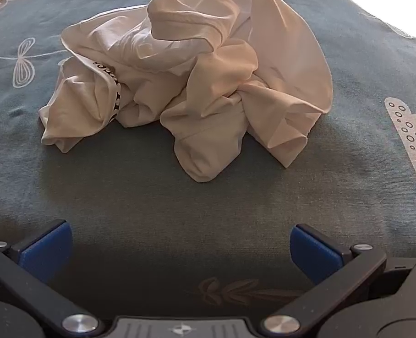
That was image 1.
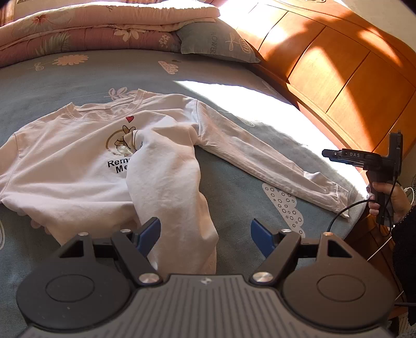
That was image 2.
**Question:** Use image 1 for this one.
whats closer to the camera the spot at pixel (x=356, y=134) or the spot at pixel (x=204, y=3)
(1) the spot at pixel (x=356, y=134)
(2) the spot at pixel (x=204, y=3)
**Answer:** (2) the spot at pixel (x=204, y=3)

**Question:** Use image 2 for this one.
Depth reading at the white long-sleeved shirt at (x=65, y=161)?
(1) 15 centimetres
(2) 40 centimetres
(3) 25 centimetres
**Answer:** (3) 25 centimetres

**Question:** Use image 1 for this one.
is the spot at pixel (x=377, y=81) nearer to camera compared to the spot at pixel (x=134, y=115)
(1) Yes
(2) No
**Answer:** (2) No

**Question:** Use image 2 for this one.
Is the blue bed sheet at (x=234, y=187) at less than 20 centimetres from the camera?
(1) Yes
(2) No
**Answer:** (2) No

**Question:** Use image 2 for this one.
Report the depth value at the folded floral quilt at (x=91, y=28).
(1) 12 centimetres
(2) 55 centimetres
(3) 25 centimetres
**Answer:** (2) 55 centimetres

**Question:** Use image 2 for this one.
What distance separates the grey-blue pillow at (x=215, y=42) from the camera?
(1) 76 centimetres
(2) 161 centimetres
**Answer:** (1) 76 centimetres

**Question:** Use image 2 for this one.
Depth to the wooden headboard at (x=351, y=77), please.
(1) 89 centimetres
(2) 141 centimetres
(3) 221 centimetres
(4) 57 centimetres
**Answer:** (4) 57 centimetres

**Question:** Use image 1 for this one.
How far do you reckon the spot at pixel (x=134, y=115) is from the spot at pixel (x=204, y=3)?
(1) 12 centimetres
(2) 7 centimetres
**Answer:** (1) 12 centimetres

